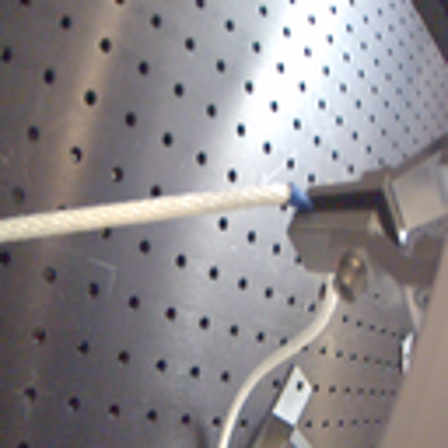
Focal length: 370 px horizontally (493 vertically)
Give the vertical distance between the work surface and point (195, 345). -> around 0.0 centimetres
